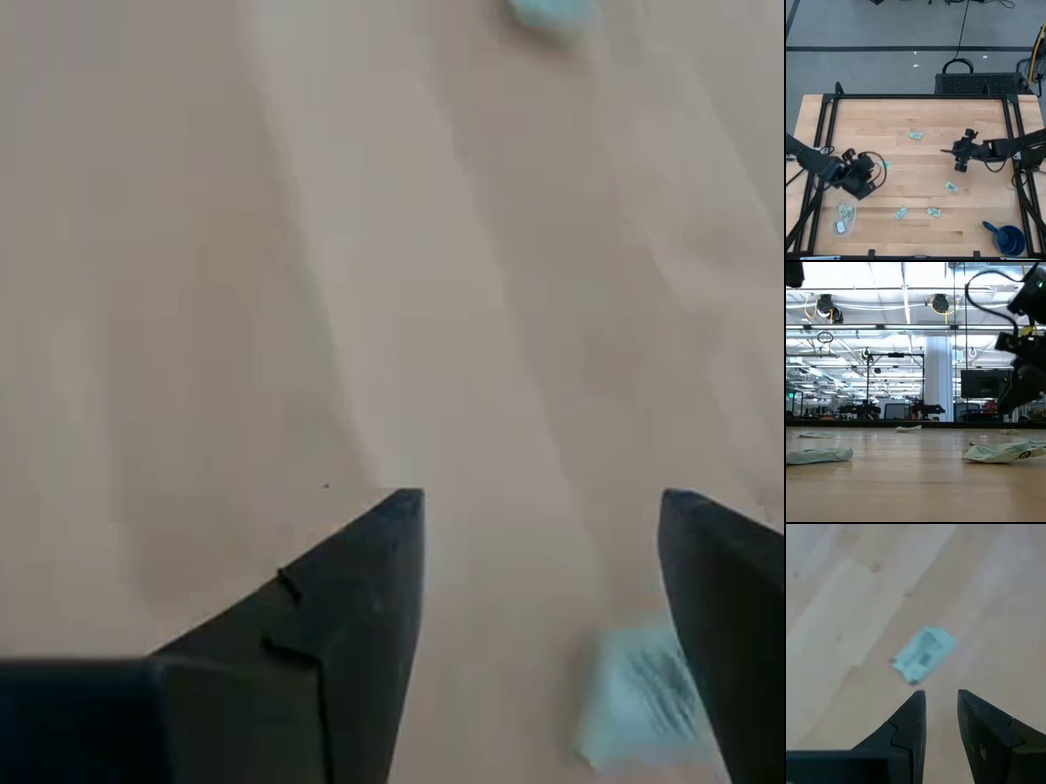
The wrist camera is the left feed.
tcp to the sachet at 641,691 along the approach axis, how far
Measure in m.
Something like 0.028 m.
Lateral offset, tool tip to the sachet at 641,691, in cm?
2.7 cm to the right.
